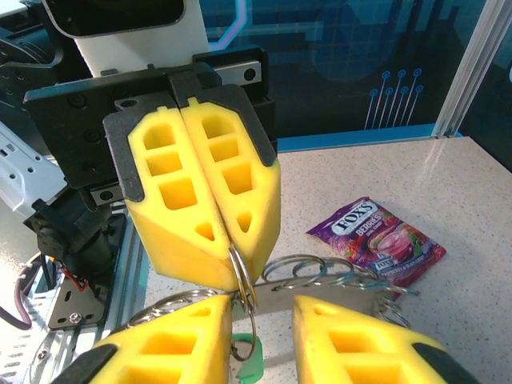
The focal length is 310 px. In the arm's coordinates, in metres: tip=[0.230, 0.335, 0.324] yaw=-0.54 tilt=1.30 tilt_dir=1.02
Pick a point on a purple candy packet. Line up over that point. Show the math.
Purple candy packet: pixel (374, 238)
Where the gripper would land: (261, 311)
Offset right in the image ≈ 0.178 m
Offset up in the image ≈ 0.263 m
Image right, in the arm's axes = (cos(yaw), sin(yaw)) = (cos(-0.54), sin(-0.54)) = (0.858, -0.514)
Image up, in the arm's axes = (-sin(yaw), cos(yaw)) = (0.514, 0.858)
Move = offset right × image right + offset up × image up = 0.178 × (0.858, -0.514) + 0.263 × (0.514, 0.858) = (0.288, 0.134) m
Goal = tip + move = (0.230, 0.335) + (0.288, 0.134) = (0.518, 0.469) m
Distance to move = √(0.288² + 0.134²) = 0.318 m
Lined up before the move (within 0.02 m)? 0.318 ≥ 0.02, so no
